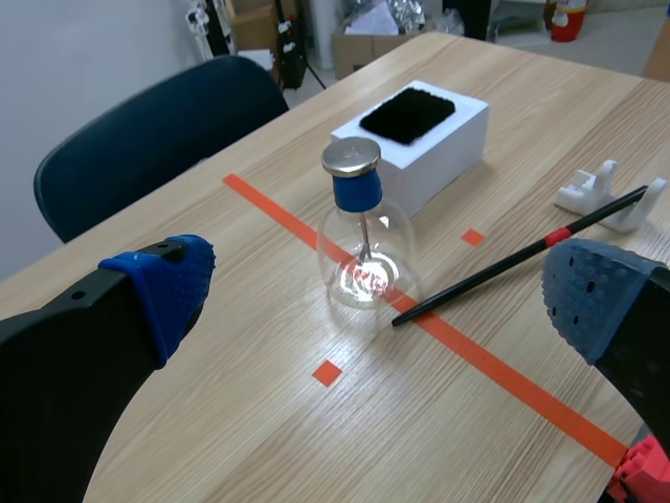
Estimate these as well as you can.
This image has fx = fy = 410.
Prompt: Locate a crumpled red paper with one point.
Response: Not found

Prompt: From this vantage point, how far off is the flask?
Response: ~36.2 cm

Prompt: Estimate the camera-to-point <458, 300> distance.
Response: ~40.4 cm

